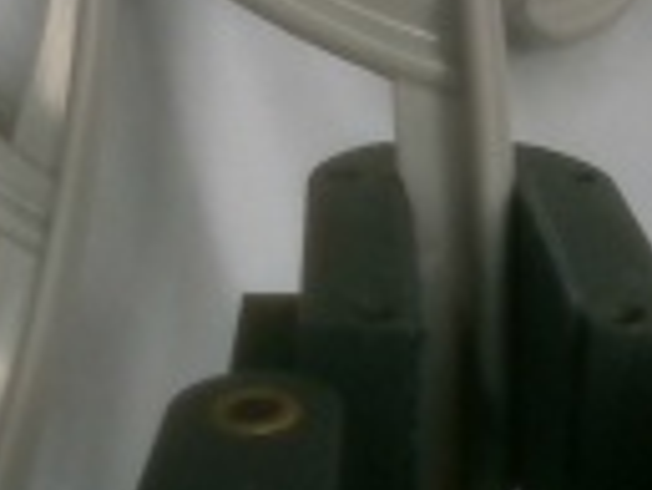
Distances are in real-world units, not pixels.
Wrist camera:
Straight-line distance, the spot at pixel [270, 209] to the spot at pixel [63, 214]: 3.5 cm.
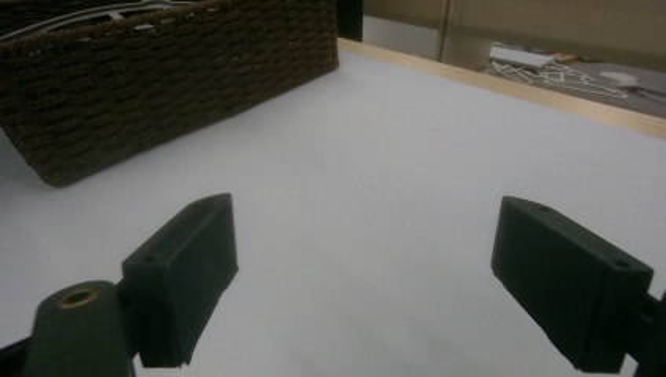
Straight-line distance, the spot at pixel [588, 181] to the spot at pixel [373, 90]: 25.3 cm.
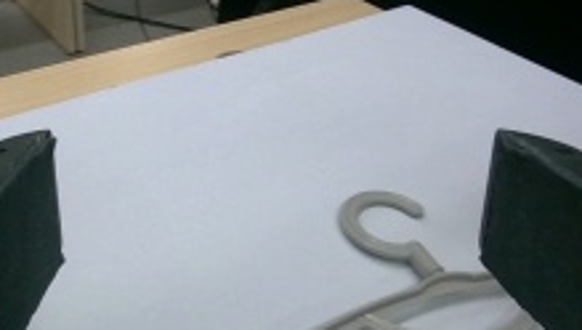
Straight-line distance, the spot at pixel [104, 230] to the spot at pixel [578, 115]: 41.7 cm.
